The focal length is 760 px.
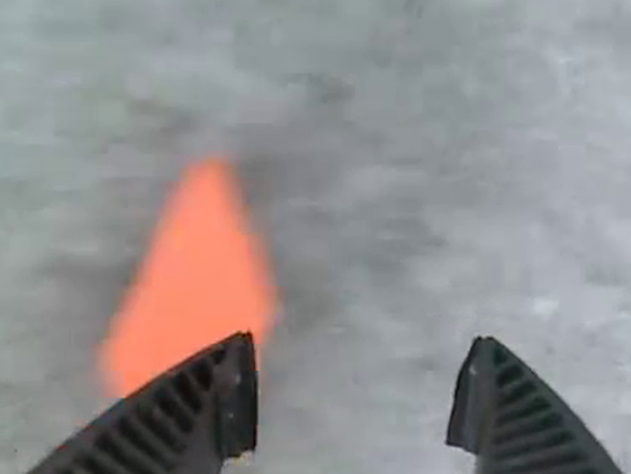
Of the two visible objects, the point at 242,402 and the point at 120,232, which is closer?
the point at 242,402

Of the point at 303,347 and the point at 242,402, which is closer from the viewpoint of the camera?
the point at 242,402

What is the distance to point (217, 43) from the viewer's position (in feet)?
0.524

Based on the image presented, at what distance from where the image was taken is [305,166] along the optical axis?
0.537ft

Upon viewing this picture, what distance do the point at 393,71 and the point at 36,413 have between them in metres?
0.104

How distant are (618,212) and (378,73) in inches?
2.54

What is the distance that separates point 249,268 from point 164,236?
0.062 ft

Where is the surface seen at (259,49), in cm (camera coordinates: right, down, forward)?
(-1.2, -4.0, 16.1)

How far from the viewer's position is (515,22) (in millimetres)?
172

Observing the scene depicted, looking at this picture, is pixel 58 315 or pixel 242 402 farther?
pixel 58 315

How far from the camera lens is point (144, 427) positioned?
10.2 centimetres

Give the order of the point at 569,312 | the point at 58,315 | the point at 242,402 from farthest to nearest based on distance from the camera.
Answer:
the point at 569,312 > the point at 58,315 > the point at 242,402

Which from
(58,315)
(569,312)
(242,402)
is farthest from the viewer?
(569,312)

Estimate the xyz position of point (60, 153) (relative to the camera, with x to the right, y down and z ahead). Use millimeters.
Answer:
(-52, -17, 154)

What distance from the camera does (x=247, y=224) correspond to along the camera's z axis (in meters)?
0.161

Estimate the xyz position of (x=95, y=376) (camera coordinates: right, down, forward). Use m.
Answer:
(-0.045, 0.029, 0.156)

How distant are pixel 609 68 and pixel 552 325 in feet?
0.198

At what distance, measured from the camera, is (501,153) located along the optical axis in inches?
6.76

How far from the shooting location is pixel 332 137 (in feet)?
0.540

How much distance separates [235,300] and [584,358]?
0.081 meters

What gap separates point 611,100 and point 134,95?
10.7 centimetres

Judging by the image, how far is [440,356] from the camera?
17.0 cm

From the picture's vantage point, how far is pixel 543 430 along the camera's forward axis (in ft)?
0.334
